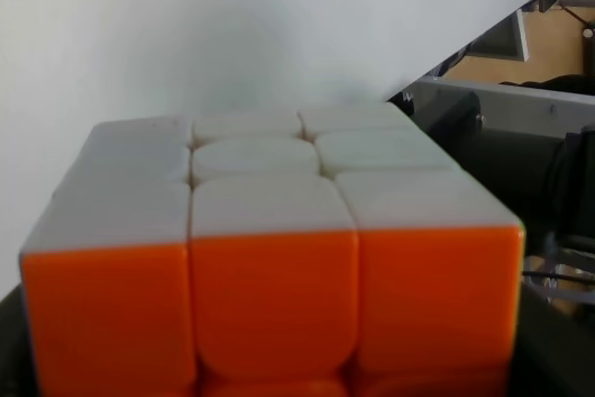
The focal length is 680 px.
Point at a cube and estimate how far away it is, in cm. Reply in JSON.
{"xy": [441, 245], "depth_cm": 7.2}
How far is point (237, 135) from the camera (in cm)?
10.6
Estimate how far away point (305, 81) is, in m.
0.506
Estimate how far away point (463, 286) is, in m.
0.073
